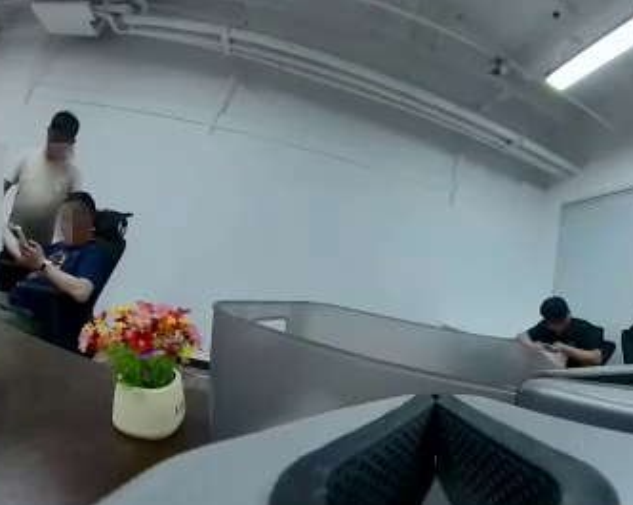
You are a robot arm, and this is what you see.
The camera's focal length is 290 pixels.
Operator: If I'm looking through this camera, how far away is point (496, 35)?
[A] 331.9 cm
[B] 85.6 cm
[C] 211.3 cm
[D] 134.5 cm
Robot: C
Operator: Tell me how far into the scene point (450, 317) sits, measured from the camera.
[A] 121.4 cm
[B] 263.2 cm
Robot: B
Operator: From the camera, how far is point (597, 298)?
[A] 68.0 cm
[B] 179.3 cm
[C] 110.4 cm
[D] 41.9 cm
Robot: B
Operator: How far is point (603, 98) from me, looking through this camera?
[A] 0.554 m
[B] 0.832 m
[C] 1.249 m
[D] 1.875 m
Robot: D
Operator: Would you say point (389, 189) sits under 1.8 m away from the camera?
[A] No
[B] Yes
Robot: A
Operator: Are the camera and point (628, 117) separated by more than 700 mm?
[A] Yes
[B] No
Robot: A
